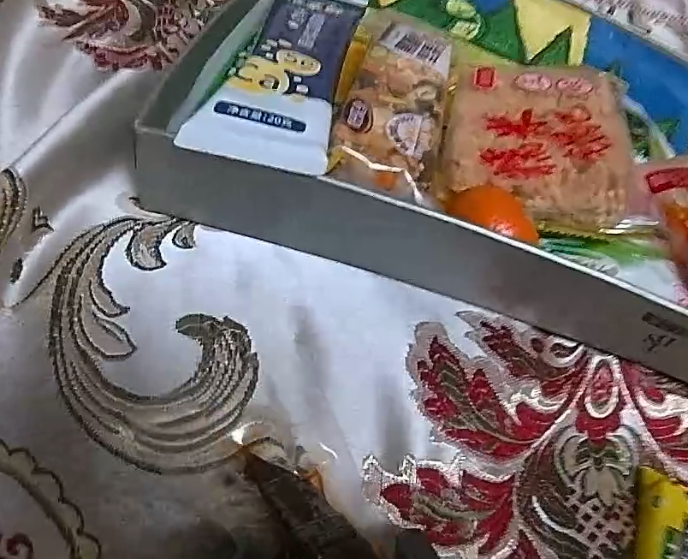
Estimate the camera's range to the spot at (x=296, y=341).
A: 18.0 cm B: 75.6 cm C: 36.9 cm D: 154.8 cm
A
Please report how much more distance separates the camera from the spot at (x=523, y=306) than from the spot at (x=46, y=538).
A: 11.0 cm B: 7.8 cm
B
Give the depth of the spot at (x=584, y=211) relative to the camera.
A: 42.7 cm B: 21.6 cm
B
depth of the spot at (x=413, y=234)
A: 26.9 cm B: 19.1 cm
B
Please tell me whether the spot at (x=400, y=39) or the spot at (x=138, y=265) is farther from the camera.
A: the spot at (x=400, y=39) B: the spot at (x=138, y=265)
A
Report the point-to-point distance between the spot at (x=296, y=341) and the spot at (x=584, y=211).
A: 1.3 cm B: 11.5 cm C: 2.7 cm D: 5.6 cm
B
